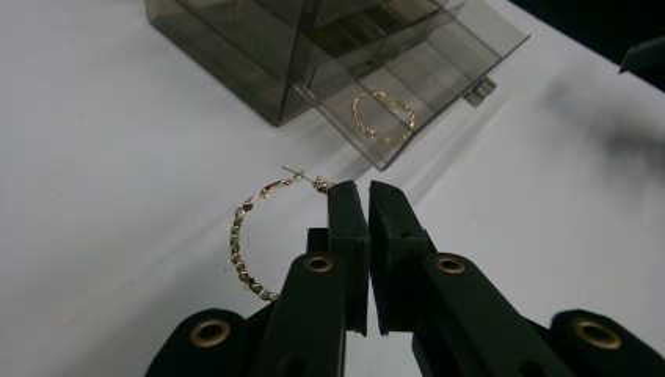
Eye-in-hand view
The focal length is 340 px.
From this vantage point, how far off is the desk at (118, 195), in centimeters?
About 17.1 centimeters
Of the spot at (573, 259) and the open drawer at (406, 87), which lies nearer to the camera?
The spot at (573, 259)
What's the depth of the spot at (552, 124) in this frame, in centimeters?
About 34.5 centimeters
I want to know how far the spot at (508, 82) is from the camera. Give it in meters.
About 0.372 meters
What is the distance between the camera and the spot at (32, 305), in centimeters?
About 13.6 centimeters
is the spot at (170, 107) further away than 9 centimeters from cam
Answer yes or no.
Yes
